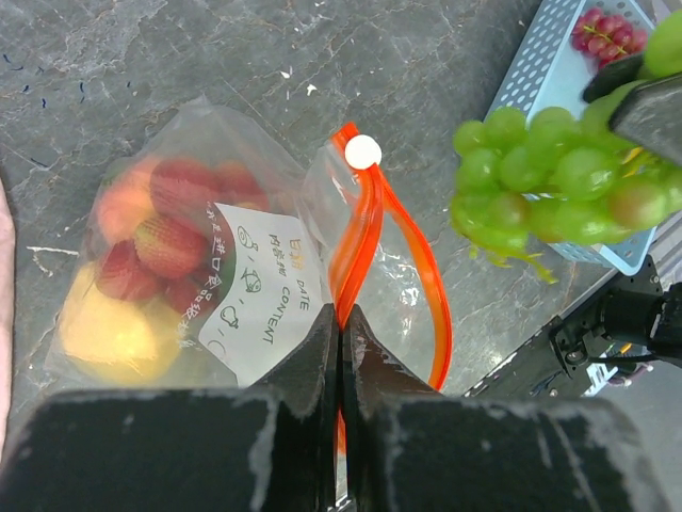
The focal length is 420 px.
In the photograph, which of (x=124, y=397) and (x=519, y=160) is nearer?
(x=124, y=397)

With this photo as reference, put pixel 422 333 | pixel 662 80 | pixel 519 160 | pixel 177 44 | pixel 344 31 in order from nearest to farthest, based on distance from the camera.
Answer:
pixel 662 80 → pixel 519 160 → pixel 177 44 → pixel 344 31 → pixel 422 333

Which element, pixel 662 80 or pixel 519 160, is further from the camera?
pixel 519 160

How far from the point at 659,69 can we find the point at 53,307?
1.210ft

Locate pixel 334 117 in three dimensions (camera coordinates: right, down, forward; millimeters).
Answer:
(-13, -125, 380)

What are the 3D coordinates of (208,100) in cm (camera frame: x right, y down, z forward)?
(-11.4, -12.6, 33.7)

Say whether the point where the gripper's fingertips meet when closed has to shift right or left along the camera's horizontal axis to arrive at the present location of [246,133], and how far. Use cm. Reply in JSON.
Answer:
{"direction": "left", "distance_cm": 8.3}

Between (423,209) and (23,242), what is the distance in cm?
33.5

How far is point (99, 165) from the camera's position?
0.310m

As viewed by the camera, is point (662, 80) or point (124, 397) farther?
point (662, 80)

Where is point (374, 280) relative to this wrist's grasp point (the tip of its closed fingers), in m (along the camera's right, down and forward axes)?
(0.028, 0.005, 0.253)

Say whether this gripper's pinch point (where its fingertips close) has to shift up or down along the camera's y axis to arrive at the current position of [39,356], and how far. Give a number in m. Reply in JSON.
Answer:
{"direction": "down", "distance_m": 0.055}

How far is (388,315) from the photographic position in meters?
0.410

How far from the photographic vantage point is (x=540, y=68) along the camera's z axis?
0.385m

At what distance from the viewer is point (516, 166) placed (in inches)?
6.35

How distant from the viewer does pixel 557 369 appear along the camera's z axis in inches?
19.77

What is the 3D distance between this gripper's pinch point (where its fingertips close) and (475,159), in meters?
0.087

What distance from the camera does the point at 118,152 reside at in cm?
31.4

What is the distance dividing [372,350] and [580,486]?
7.1 cm

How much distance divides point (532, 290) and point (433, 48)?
0.947 feet

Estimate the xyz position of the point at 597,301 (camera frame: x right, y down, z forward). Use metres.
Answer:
(0.312, 0.057, 0.515)

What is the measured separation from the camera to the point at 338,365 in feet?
0.327

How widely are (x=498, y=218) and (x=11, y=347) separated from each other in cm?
33.2

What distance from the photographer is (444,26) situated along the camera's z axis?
421mm

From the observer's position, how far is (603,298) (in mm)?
517

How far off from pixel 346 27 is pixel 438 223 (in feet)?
0.677

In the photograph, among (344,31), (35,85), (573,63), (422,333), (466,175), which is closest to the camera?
(466,175)
